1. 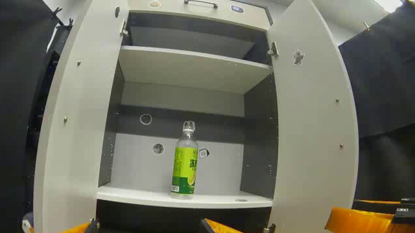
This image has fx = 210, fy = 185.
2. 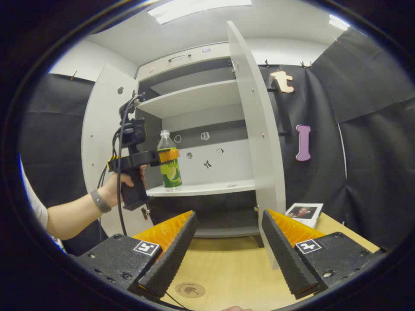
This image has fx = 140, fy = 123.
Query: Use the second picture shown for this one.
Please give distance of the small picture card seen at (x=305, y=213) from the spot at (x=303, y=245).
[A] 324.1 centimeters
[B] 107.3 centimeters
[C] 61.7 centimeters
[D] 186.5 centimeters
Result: [C] 61.7 centimeters
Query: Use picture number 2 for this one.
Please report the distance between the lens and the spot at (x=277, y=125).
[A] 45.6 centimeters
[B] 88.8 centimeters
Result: [B] 88.8 centimeters
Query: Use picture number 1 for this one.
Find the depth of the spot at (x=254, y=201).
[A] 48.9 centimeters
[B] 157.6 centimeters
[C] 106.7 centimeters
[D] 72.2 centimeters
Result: [A] 48.9 centimeters
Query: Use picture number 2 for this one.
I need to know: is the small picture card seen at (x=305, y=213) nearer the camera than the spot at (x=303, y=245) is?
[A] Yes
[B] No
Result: [B] No
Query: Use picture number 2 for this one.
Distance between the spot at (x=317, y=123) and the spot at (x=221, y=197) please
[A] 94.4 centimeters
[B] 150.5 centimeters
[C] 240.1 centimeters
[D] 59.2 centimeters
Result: [A] 94.4 centimeters
